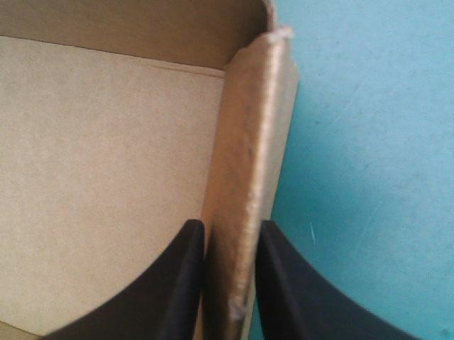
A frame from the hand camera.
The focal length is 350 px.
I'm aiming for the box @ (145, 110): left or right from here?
Left.
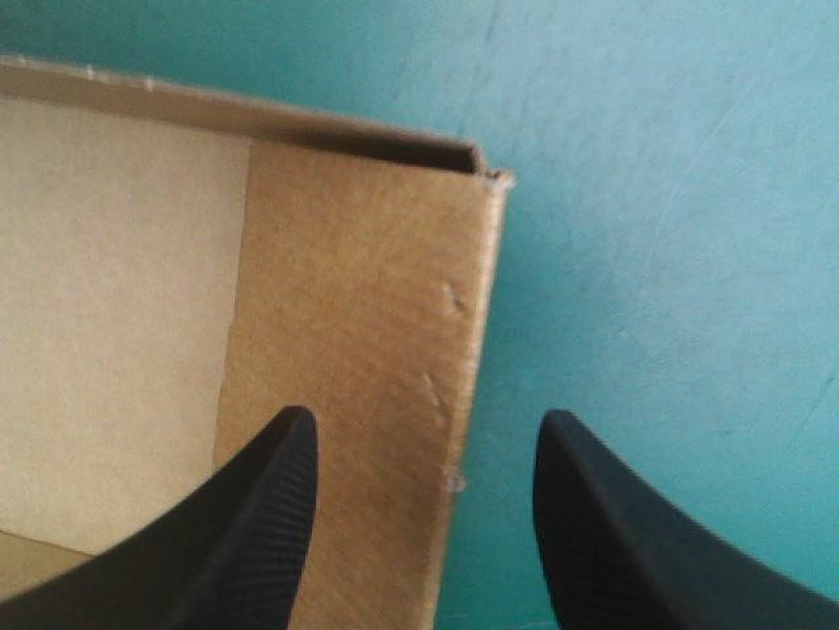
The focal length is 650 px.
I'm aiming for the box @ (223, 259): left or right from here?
Left.
